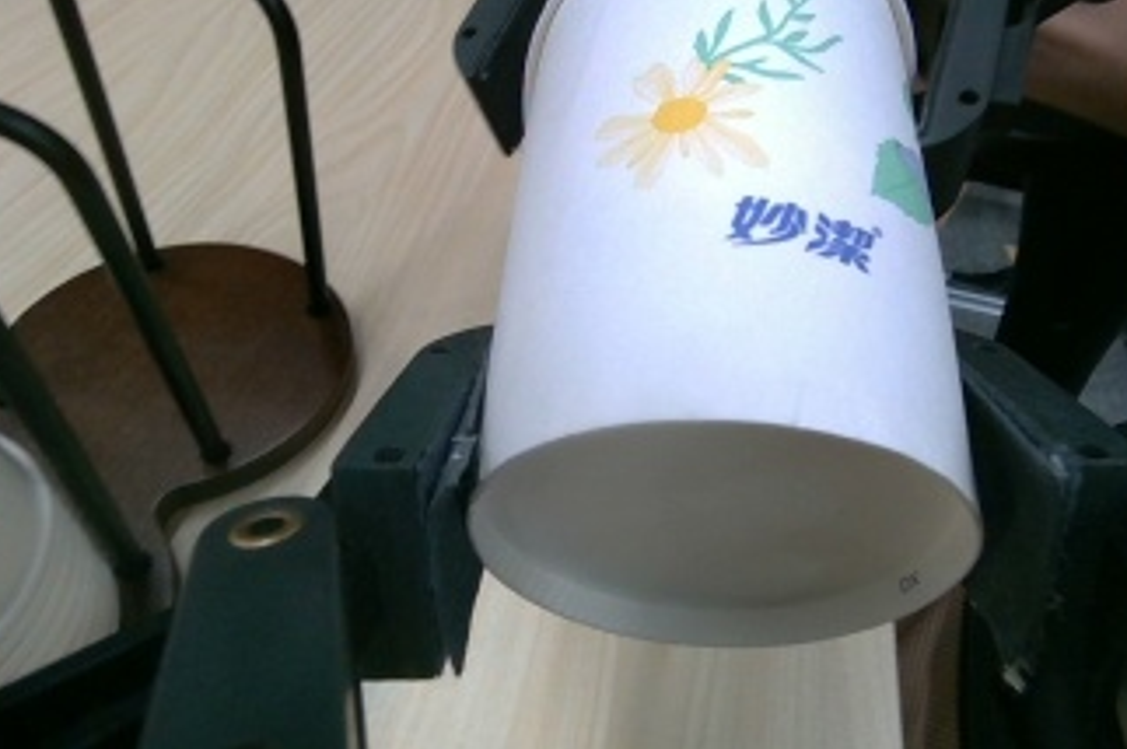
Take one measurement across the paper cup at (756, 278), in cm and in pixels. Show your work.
True span ≈ 4.4 cm
Opposite edges: (505, 278), (939, 278)
Span in pixels = 939 − 505 = 434 px
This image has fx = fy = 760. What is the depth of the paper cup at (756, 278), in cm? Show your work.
Distance from the camera = focal length × true span ÷ span in pixels = 760 × 4.4 ÷ 434 = 7.7 cm
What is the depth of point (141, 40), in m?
0.39
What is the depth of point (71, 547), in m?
0.17
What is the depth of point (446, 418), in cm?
7.5
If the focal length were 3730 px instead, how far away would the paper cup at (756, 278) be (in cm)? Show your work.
Distance from the camera = focal length × true span ÷ span in pixels = 3730 × 4.4 ÷ 434 = 37.8 cm
